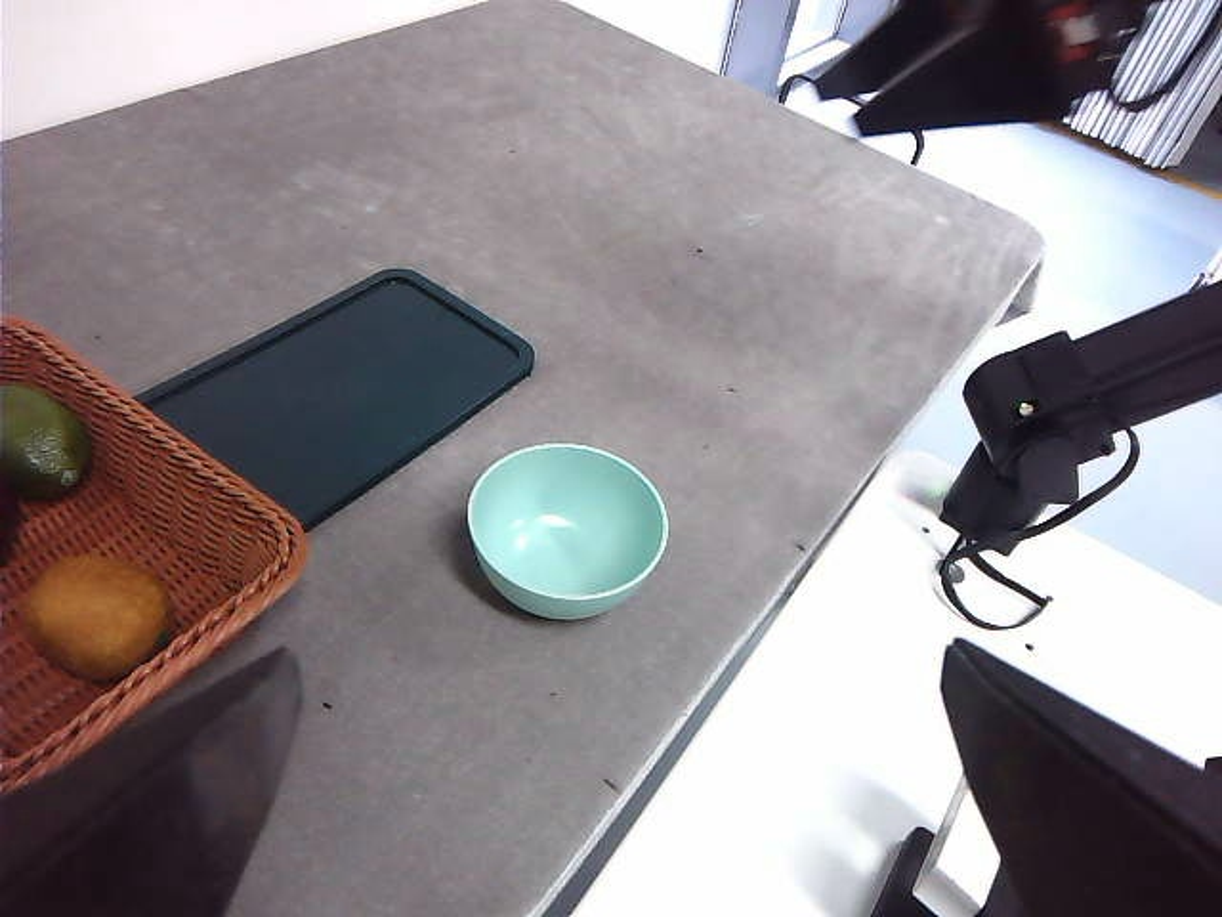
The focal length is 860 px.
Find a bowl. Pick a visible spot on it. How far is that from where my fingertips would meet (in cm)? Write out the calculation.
Where the fingertips would meet: pixel (632, 667), depth: about 12.3 cm
Bowl: pixel (568, 530), depth: about 57.0 cm
Ahead = object depth - fingertip depth = 57.0 - 12.3 = 44.7 cm
Right of the fingertips: about -3.9 cm
Down from the fingertips: about 1.7 cm
Straight-line distance = sqrt(ahead^2 + right^2 + down^2) = sqrt(44.7^2 + (-3.9)^2 + 1.7^2) = 44.9 cm
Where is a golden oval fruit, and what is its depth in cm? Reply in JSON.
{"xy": [98, 614], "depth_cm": 42.8}
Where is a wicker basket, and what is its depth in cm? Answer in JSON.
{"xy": [189, 518], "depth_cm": 50.1}
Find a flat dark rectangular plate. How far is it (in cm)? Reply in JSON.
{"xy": [344, 390], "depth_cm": 63.2}
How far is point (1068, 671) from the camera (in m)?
0.572
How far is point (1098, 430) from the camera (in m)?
0.551
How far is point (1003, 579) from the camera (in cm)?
61.4
